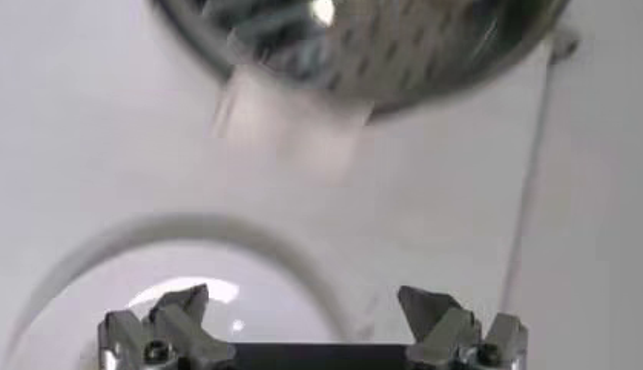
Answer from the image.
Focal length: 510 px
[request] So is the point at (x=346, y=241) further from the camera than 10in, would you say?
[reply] Yes.
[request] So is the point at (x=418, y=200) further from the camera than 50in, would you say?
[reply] No.
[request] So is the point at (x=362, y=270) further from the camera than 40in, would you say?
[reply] No.
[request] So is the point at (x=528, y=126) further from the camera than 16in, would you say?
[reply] Yes.
